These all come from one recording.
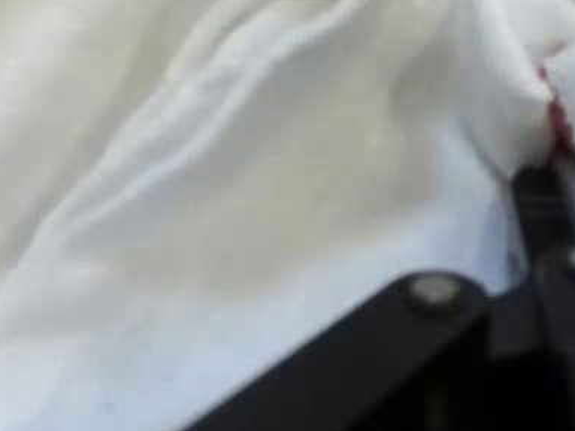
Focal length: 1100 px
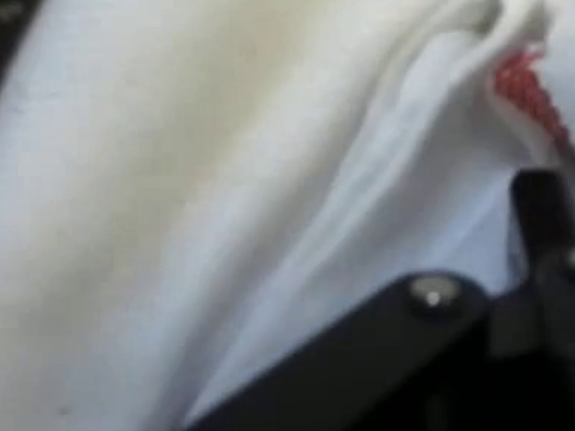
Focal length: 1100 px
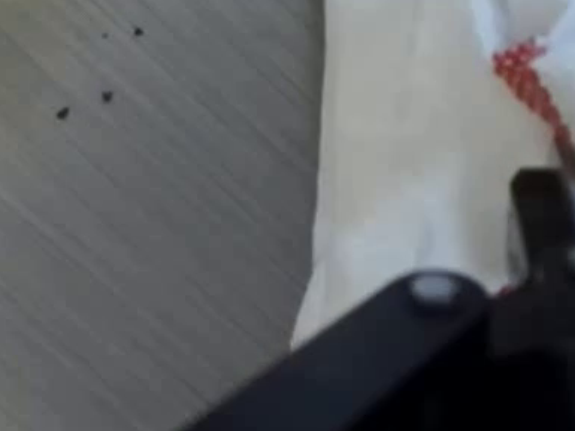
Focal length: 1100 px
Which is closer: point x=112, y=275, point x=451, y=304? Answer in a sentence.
It looks like point x=451, y=304 is nearer.
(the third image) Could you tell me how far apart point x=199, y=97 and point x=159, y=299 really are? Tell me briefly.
Straight line: 0.057m.
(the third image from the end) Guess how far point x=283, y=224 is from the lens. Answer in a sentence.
The camera is 0.174m from point x=283, y=224.
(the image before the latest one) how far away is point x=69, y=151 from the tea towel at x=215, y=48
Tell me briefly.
Looks like 0.026m.
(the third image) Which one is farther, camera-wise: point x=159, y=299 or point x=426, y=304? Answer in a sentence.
Point x=159, y=299 is further.
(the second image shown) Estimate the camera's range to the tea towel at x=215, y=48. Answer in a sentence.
The tea towel at x=215, y=48 sits about 0.162m away.
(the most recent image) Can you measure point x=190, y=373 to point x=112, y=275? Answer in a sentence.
I get 0.035m.
